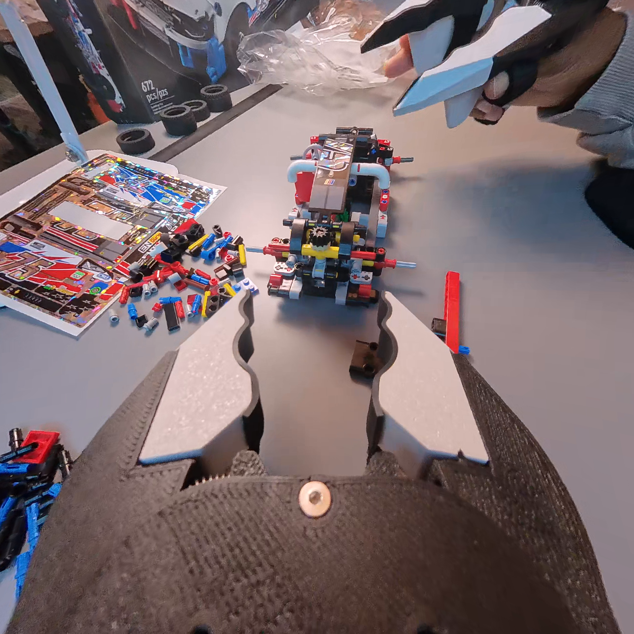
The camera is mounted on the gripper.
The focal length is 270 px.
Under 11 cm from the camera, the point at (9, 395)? no
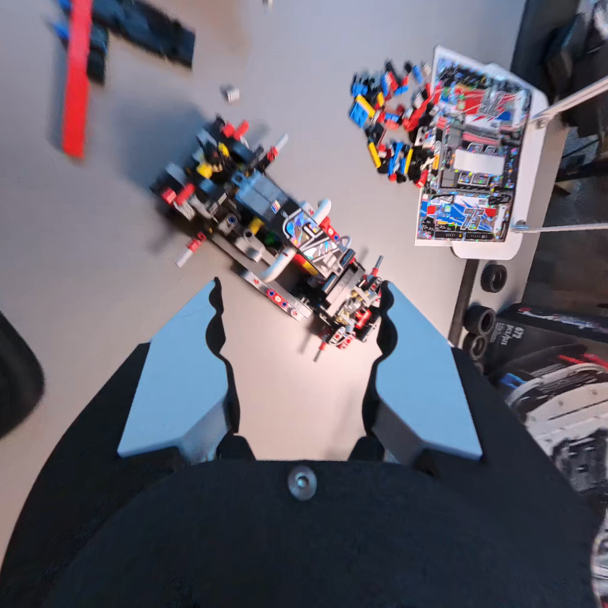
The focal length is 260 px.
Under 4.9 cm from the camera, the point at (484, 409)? no
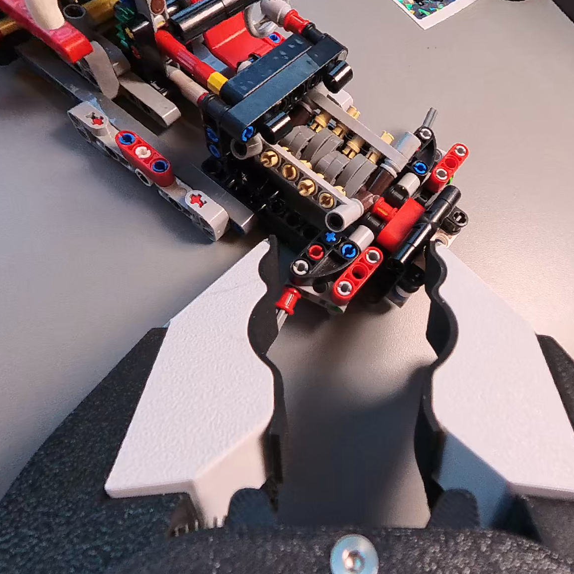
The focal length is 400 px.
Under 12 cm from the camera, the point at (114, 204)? no
